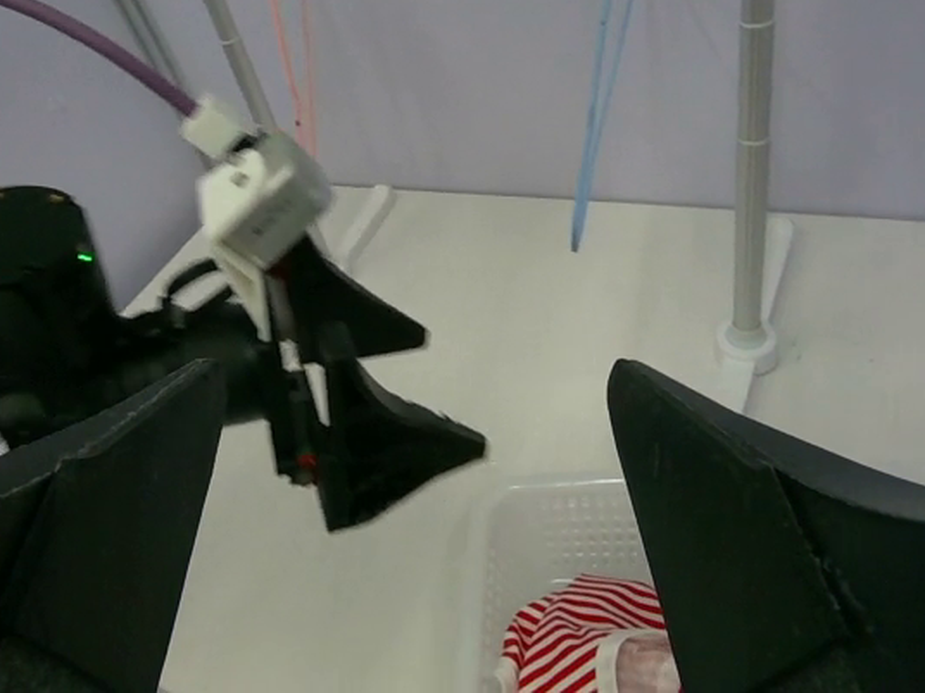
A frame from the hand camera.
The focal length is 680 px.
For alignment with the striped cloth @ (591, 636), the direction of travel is right.
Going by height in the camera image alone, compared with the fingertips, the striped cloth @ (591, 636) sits lower.
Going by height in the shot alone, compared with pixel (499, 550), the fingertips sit higher.
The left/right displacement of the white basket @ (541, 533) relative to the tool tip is 95 mm right.
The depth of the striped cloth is 410 mm.
